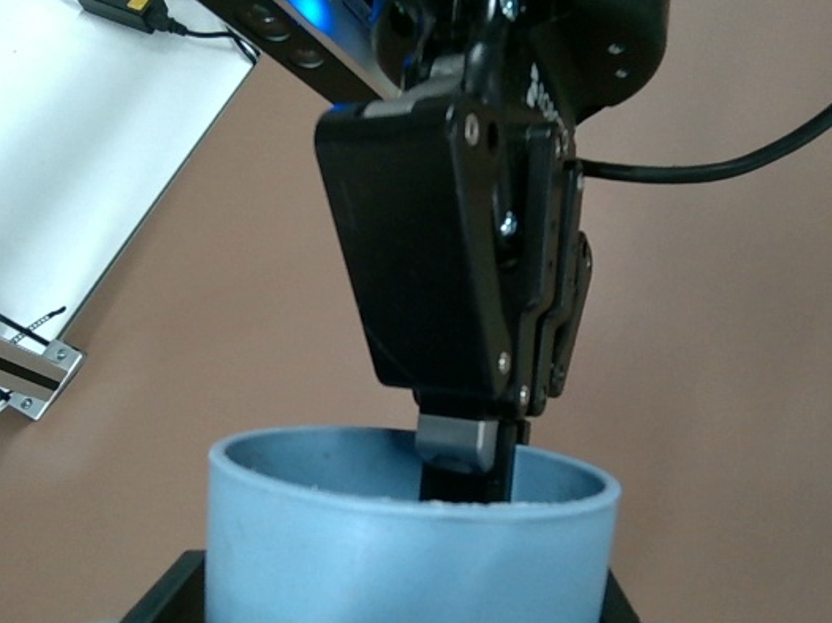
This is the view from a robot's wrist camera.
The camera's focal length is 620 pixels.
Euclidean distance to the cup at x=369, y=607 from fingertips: 2.7 in
